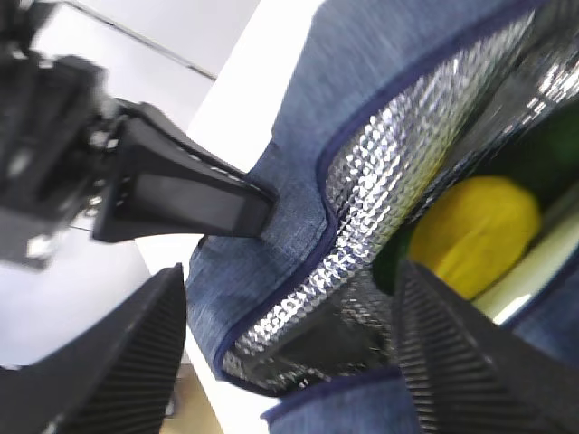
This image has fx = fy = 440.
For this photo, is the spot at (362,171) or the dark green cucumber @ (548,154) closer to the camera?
spot at (362,171)
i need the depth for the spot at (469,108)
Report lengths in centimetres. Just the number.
16
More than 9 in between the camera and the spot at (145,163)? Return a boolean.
false
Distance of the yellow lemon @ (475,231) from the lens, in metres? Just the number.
0.18
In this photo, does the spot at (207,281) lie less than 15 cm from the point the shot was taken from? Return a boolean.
false
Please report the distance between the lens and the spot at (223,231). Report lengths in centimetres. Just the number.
20
